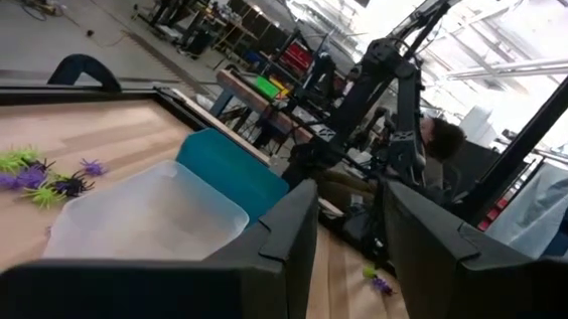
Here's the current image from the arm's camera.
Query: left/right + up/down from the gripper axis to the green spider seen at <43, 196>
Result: Left by 28.6cm, down by 10.4cm.
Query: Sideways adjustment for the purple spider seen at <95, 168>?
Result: Left by 29.8cm.
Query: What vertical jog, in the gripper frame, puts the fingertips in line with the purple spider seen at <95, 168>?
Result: Down by 11.6cm.
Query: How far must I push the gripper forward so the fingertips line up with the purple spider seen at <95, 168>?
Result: 27.1cm.
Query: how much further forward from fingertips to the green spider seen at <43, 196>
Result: 18.1cm.
